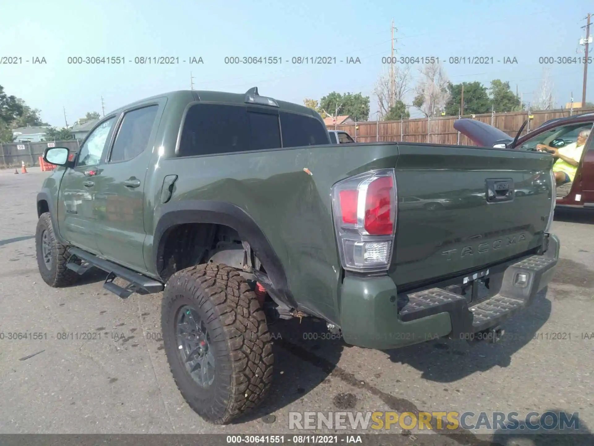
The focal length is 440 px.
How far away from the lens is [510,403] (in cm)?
272

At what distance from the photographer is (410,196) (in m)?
2.09

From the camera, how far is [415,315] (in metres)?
2.08

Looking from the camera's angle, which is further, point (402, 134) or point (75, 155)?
point (402, 134)

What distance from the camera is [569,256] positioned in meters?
5.82

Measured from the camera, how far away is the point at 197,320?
270 cm

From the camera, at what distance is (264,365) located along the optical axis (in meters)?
2.46

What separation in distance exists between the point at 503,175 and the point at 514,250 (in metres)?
0.53

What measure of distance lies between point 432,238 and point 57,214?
162 inches

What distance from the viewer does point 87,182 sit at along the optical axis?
4.03m

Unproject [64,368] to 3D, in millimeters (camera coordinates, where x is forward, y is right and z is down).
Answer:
(3326, -1748, 1091)

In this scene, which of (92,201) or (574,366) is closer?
(574,366)

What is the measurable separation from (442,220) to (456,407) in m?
1.25

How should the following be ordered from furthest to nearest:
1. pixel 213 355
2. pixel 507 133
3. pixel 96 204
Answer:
pixel 507 133
pixel 96 204
pixel 213 355

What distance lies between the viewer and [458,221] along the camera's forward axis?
2336mm

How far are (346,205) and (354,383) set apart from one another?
1.55m

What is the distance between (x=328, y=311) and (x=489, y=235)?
1.11m

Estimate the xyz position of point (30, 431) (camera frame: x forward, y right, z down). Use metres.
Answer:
(2.59, -1.56, 1.23)

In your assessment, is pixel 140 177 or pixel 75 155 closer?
pixel 140 177

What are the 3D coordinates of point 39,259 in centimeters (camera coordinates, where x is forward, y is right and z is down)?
(536, -313, 44)

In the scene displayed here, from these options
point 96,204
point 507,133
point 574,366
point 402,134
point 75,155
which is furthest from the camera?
point 402,134

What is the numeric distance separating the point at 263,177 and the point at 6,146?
4459 centimetres

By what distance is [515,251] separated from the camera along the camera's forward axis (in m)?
2.84
